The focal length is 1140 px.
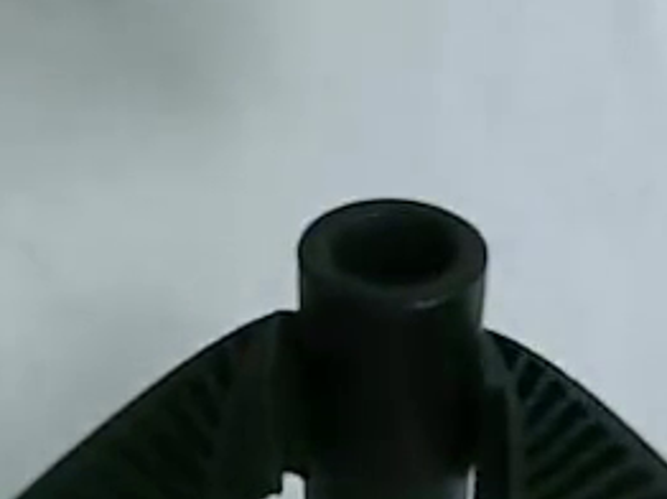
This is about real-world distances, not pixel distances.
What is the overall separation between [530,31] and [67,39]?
2.90 inches

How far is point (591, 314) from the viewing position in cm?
19.1

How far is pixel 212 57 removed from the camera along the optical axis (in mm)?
184

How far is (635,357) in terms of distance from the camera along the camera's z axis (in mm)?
192

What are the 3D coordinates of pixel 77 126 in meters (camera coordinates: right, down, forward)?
(-0.041, -0.020, 0.189)

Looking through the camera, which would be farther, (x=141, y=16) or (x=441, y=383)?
(x=141, y=16)

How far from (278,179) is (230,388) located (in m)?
0.07

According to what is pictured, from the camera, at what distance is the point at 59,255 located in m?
0.20

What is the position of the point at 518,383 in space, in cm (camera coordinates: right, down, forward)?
(2.0, 1.4, 12.3)

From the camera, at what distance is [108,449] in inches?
4.36

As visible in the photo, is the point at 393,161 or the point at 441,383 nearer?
the point at 441,383

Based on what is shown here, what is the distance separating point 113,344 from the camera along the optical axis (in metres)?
0.20

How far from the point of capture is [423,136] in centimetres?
18.5

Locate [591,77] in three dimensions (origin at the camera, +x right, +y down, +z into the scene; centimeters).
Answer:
(4.1, -2.7, 18.0)

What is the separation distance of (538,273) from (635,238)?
0.056ft

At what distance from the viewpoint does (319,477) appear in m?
0.13

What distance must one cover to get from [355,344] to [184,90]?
79 millimetres

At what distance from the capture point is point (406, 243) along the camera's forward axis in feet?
0.43

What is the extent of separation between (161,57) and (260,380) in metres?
0.08

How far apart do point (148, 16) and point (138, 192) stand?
29mm
